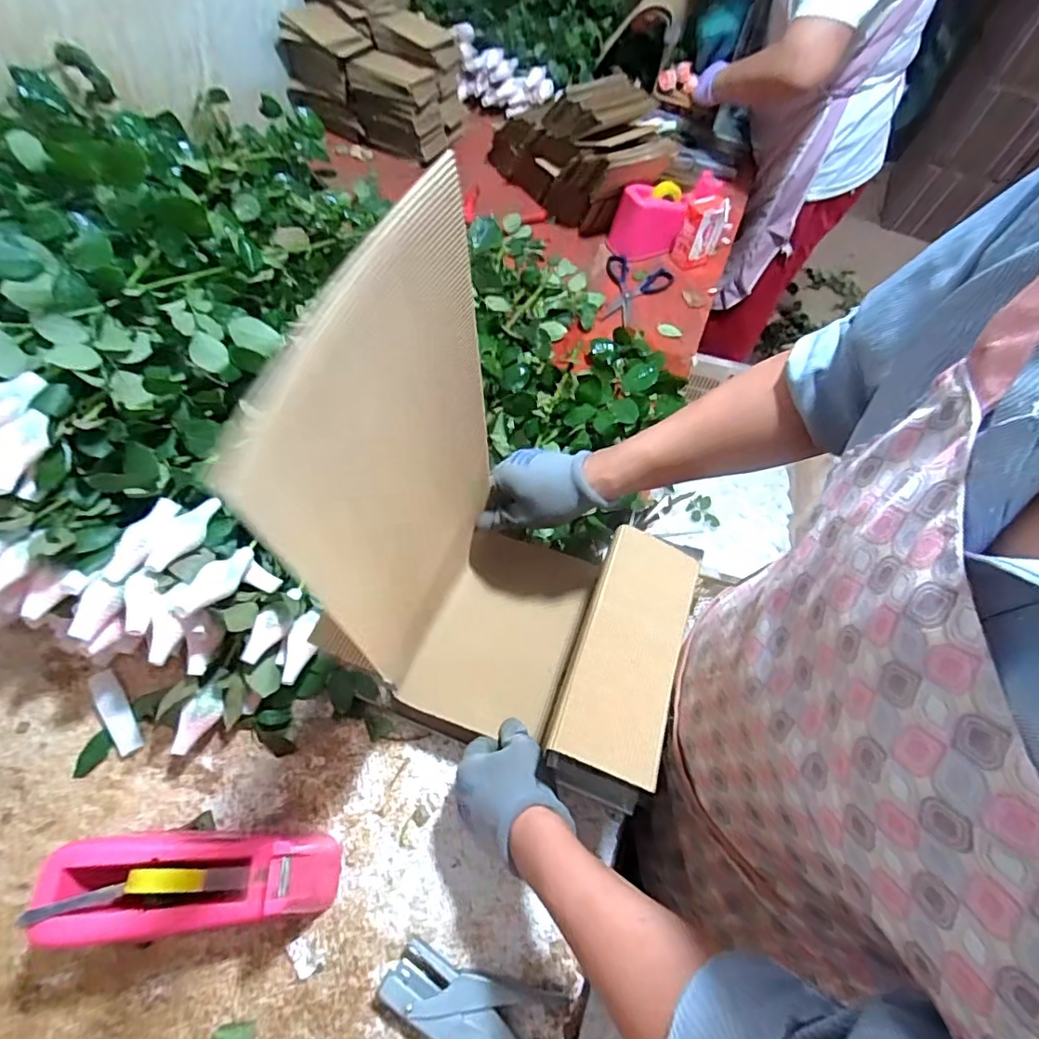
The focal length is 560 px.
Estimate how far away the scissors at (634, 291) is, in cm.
98.0
